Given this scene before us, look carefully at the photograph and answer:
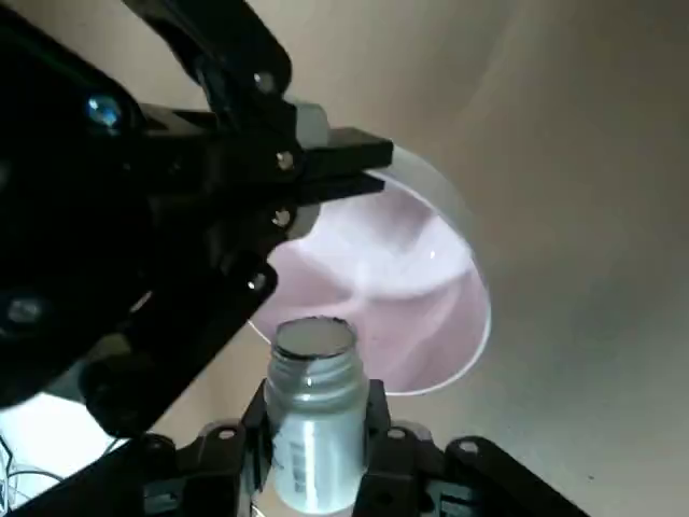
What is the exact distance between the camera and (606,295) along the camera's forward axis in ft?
0.898

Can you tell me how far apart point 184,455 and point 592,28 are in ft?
0.959

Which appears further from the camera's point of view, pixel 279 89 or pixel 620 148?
pixel 620 148

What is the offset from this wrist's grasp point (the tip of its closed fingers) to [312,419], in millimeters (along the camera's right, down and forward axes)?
(-1, -8, -43)

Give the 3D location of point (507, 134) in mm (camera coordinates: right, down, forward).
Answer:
(105, -85, 270)

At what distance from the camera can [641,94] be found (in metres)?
0.238

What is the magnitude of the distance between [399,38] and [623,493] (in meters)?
0.363

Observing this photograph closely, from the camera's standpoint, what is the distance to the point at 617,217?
25.9 cm

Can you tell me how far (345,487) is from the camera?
0.121 meters

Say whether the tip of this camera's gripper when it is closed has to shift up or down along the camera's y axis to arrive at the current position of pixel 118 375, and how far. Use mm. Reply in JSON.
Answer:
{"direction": "up", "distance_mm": 24}

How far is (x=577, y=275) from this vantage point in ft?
0.909

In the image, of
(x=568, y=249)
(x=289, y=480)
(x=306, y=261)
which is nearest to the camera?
(x=289, y=480)

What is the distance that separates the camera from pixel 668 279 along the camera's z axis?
258 mm

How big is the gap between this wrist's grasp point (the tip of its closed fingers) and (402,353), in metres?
0.067

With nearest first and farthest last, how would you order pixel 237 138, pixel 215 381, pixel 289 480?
pixel 237 138, pixel 289 480, pixel 215 381

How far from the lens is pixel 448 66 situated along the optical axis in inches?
10.74

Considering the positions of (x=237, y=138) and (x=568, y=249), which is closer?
(x=237, y=138)

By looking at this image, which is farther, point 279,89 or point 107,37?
point 107,37

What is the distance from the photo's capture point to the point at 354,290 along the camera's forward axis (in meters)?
0.230

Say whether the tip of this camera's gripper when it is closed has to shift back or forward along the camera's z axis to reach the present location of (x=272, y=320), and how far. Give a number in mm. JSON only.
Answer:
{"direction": "forward", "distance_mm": 66}

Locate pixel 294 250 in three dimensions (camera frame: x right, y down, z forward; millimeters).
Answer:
(-29, -8, 234)

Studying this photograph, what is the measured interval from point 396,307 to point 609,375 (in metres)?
0.177

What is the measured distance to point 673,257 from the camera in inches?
9.99

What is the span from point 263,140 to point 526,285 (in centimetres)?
24.4

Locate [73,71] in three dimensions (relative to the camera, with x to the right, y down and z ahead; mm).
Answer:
(-49, -35, 75)

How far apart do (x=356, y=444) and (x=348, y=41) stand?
10.67 inches

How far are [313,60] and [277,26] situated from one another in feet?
0.129
